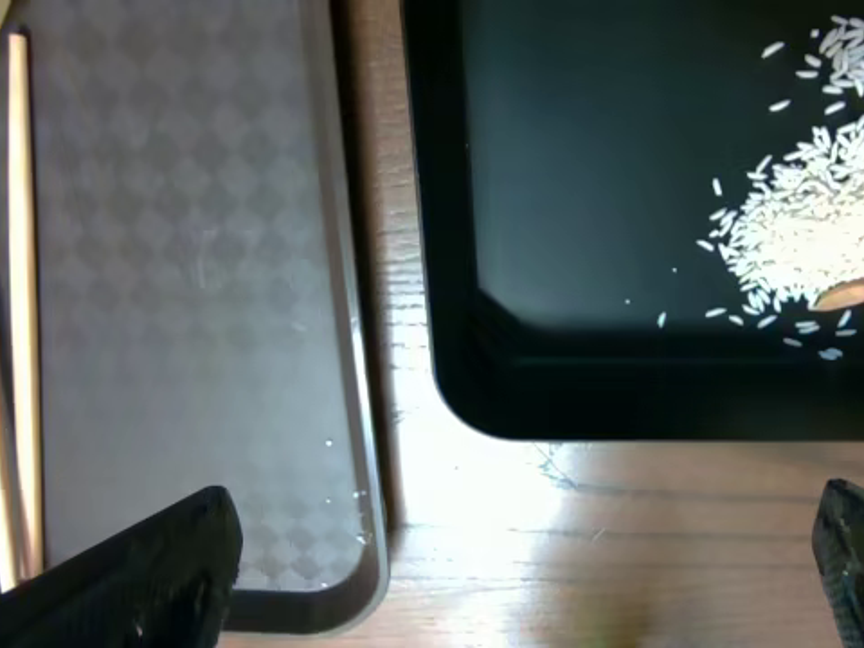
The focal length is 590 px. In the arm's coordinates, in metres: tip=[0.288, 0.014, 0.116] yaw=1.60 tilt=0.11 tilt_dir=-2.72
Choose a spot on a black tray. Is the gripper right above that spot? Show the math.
Black tray: pixel (589, 101)
Going straight down, the gripper lands at: (531, 303)
Offset right in the image ≈ 0.018 m
Offset up in the image ≈ 0.070 m
Image right, in the arm's axes = (cos(yaw), sin(yaw)) = (cos(1.60), sin(1.60)) = (-0.029, 1.000)
Image up, in the arm's axes = (-sin(yaw), cos(yaw)) = (-1.000, -0.029)
Move = offset right * image right + offset up * image up = 0.018 * (-0.029, 1.000) + 0.070 * (-1.000, -0.029) = (-0.071, 0.016) m
Target = tip + move = (0.288, 0.014) + (-0.071, 0.016) = (0.217, 0.030) m
Distance to move = sqrt((-0.071)^2 + 0.016^2) = 0.073 m
Lined up (within 0.02 m)? 0.073 >= 0.02, so no
